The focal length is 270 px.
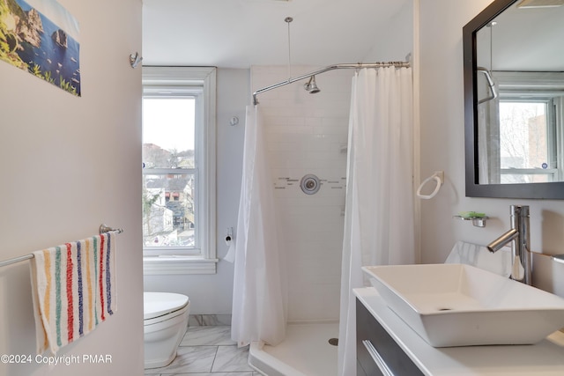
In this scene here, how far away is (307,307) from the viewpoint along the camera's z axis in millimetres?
2439

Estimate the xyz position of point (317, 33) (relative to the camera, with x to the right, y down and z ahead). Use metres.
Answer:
(0.27, -1.15, 1.99)

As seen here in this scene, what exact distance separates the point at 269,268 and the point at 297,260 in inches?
16.8

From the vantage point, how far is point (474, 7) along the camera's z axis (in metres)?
1.10

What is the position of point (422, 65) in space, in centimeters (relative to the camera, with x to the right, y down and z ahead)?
(77, -67, 147)

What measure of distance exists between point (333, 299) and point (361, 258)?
1.19 m

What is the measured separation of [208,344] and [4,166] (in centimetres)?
201

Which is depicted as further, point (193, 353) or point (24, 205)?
point (193, 353)

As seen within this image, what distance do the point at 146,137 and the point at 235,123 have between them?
87 centimetres

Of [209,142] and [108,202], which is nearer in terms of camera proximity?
[108,202]

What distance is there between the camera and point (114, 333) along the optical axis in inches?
47.1

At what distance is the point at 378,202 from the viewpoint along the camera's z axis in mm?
1469

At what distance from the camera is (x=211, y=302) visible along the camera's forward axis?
249cm

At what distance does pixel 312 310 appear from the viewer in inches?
96.0

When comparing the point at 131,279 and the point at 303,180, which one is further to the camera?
the point at 303,180

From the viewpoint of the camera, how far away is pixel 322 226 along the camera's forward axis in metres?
2.48

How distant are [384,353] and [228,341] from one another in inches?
70.2

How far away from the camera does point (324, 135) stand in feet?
8.16

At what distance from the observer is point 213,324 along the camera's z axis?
2.49 metres

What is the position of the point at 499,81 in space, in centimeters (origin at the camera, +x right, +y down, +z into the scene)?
(81, -40, 100)

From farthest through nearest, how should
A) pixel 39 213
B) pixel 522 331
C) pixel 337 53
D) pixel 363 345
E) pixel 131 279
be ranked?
pixel 337 53 > pixel 131 279 > pixel 363 345 > pixel 39 213 > pixel 522 331

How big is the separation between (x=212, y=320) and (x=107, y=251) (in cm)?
175

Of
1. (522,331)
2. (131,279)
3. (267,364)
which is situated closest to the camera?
(522,331)
